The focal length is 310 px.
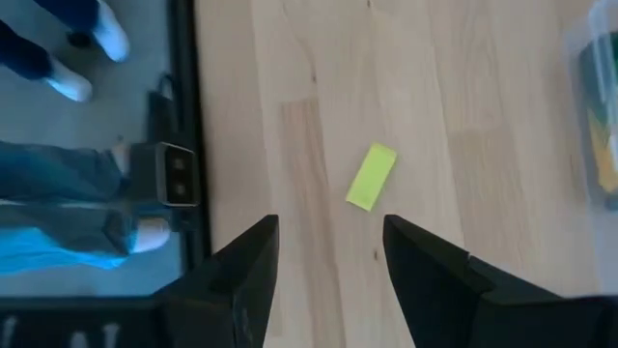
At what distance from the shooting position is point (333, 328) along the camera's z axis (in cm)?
24.0

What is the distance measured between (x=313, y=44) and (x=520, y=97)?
0.539ft

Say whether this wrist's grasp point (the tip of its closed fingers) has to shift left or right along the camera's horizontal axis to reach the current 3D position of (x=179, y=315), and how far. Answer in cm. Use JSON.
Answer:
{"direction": "left", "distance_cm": 2.6}

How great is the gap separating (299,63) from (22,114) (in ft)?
0.860

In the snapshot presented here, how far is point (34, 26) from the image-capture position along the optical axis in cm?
28.9

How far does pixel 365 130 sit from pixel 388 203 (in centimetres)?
5.9

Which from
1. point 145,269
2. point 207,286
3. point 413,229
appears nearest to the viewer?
point 207,286

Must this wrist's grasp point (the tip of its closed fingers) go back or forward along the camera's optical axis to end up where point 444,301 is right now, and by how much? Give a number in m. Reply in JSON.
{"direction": "back", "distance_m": 0.035}

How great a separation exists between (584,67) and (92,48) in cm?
40.4

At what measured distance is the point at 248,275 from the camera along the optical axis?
2.57 inches

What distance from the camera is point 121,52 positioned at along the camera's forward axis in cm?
26.3

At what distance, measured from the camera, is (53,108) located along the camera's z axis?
11.13 inches

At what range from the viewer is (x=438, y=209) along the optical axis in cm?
23.4

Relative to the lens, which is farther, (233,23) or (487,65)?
(233,23)

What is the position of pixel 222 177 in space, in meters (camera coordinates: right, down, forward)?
(-0.070, 0.003, 0.261)

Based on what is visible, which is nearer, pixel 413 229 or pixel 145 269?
pixel 413 229

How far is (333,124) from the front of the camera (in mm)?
250

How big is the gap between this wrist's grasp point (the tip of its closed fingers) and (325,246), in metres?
0.141

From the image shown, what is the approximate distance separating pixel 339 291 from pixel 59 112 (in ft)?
0.962

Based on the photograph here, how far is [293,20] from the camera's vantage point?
26.0cm

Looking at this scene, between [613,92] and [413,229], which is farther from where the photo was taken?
[613,92]

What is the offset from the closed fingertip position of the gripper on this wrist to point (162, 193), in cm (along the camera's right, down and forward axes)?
(-10.6, -0.5, 9.6)

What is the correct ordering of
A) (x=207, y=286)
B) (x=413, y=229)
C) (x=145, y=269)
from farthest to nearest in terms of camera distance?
(x=145, y=269) → (x=413, y=229) → (x=207, y=286)

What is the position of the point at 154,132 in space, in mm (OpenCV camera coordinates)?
(-109, -30, 224)

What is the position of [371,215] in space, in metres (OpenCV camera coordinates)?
(0.049, 0.032, 0.241)

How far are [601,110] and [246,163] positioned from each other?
10.45 inches

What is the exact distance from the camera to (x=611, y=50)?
0.697ft
